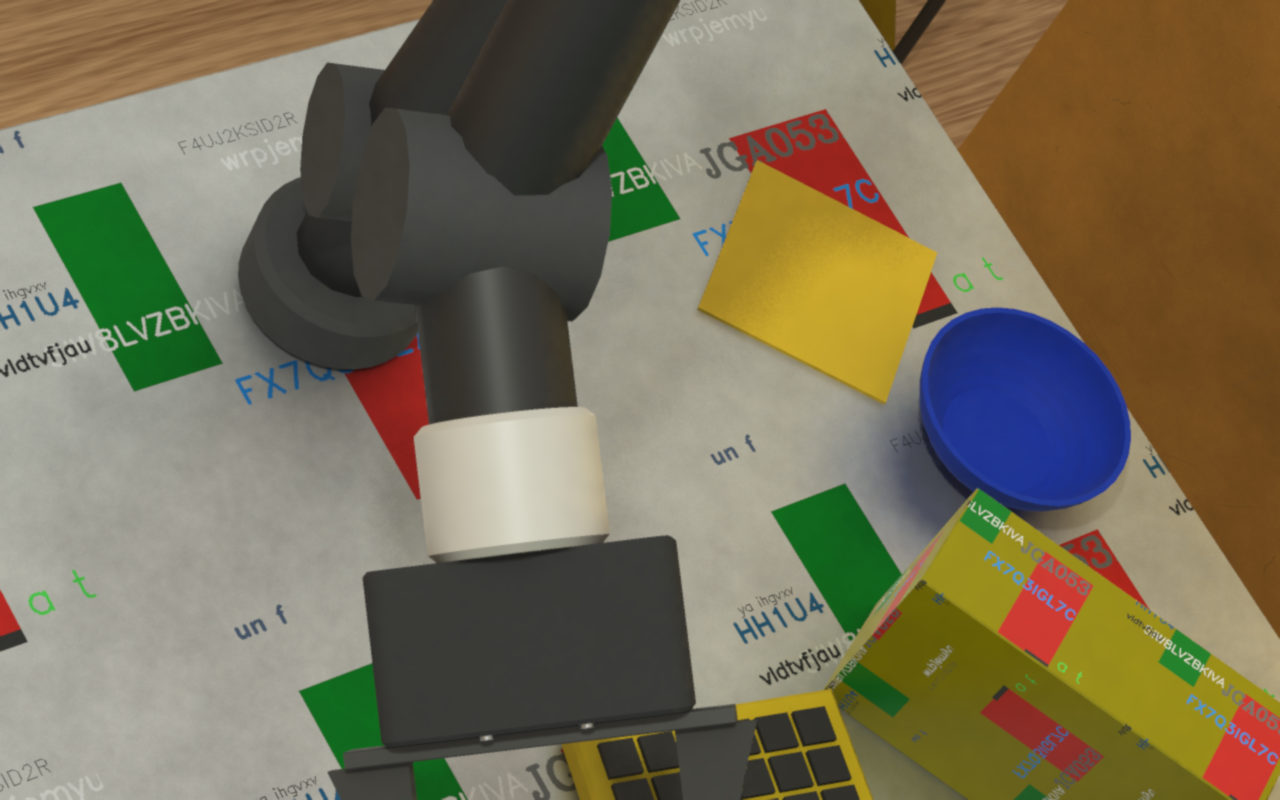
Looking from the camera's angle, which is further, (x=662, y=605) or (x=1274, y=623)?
(x=1274, y=623)

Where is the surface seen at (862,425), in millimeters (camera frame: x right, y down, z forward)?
(104, 12, 1617)

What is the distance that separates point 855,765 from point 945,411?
21.1cm

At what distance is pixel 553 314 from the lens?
1164mm

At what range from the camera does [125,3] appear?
109.32 inches

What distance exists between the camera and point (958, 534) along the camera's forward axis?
146.3cm

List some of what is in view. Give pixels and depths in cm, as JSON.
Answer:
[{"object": "tile", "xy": [818, 282], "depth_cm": 165.0}]

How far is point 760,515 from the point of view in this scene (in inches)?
61.75

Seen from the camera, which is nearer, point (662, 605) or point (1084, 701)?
point (662, 605)

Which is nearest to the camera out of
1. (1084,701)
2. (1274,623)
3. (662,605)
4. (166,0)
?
(662,605)

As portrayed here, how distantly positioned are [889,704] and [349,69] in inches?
14.29

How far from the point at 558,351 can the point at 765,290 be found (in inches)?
18.96

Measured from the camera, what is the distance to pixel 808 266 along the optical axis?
65.08 inches

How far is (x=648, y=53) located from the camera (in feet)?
3.769

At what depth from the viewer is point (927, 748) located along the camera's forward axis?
1.516 m

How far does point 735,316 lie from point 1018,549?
217mm

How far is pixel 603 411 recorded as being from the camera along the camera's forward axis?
5.142 feet

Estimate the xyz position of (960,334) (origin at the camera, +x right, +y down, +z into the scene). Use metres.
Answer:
(0.152, -0.031, 1.631)
